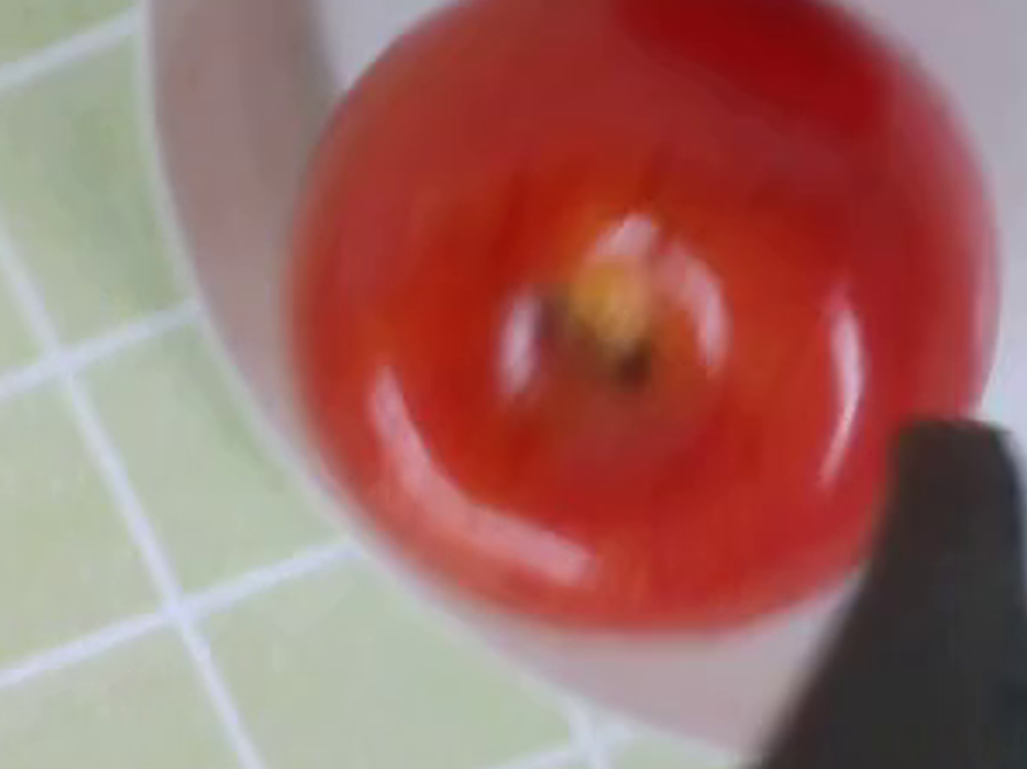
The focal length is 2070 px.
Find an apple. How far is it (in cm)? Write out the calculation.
Position in the image: (646, 256)
Endpoints: (291, 291), (994, 291)
Size in pixels = 994 - 291 = 703 px
Actual size ≈ 7.6 cm
Distance = focal length × actual size / size in pixels = 2070 × 7.6 / 703 = 22.4 cm
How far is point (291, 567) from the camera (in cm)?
29.8
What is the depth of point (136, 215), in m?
0.293
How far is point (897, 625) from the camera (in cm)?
8.7
